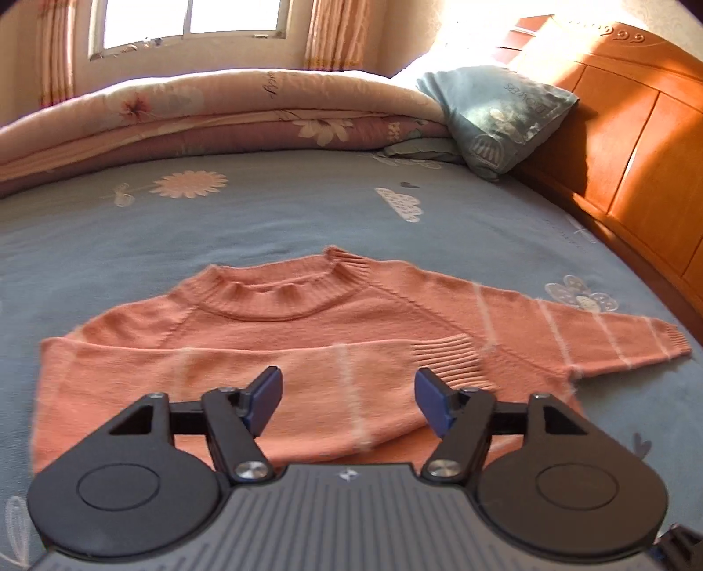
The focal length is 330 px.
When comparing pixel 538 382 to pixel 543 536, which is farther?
pixel 538 382

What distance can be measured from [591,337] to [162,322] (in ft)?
1.67

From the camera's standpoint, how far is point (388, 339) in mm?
304

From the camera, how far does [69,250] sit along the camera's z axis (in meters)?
0.35

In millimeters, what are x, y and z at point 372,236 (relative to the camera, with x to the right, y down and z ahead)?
(35, -85, 457)

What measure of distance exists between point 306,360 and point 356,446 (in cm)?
8.8

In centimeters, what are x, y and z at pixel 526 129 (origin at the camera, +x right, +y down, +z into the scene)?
(46.7, -43.6, 68.5)

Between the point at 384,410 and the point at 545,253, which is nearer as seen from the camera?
the point at 384,410

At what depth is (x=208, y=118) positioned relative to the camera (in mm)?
639

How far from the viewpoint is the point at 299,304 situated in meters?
0.32

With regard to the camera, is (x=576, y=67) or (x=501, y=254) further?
(x=576, y=67)

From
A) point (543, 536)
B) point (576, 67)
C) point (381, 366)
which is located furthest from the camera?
point (576, 67)

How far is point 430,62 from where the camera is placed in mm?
921

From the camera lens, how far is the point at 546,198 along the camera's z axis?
77.4cm

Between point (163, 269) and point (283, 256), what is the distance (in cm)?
15.1

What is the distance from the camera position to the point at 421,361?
28.6cm

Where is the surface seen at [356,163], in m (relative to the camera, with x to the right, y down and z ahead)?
(0.021, -0.314, 0.730)

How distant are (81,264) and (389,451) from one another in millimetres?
431

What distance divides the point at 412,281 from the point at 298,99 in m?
0.59

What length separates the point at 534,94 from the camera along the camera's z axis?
2.140 feet

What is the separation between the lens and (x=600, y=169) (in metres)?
0.60

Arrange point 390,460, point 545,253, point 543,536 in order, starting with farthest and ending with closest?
point 545,253, point 390,460, point 543,536

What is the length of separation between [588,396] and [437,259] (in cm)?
26.7
